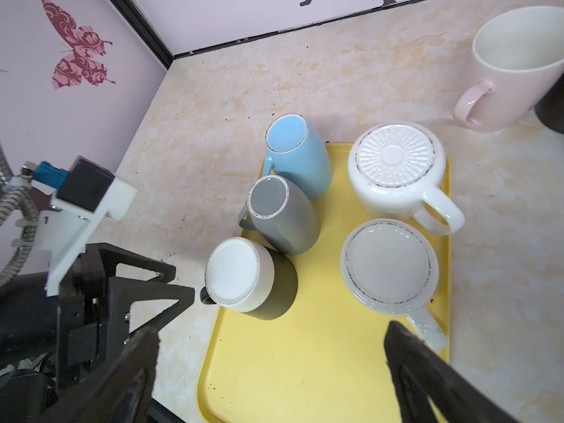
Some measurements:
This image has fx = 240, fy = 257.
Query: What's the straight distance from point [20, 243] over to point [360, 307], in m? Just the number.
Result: 0.317
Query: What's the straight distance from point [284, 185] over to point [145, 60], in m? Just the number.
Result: 0.710
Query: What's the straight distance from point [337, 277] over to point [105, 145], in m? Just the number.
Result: 0.676
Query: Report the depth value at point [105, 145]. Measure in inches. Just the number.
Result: 24.2
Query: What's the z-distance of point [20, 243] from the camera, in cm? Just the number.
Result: 15.6
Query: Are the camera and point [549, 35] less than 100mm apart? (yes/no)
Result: no
